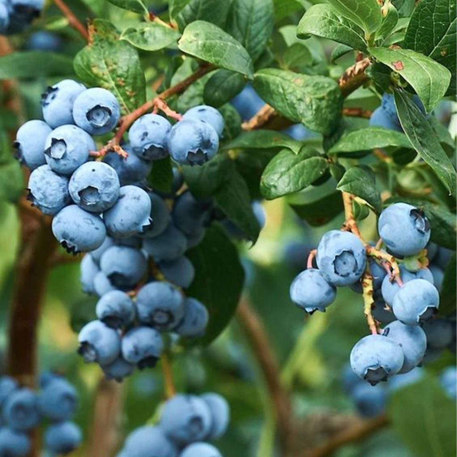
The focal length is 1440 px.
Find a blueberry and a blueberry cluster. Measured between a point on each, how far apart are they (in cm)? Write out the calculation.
Blueberry: at (376, 358), depth ~ 40.3 cm
Blueberry cluster: at (386, 292), depth ~ 41.4 cm
Gap in the image plane ~ 1.9 cm
Depth gap = 41.4 - 40.3 = 1.1 cm
Total distance = sqrt(gap in the image plane**2 + depth gap**2) = sqrt(1.9**2 + 1.1**2) = 2.2 cm
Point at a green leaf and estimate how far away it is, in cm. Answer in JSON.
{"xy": [216, 280], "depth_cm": 53.3}
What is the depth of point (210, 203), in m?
0.486
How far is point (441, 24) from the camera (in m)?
0.416
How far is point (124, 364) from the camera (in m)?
0.488
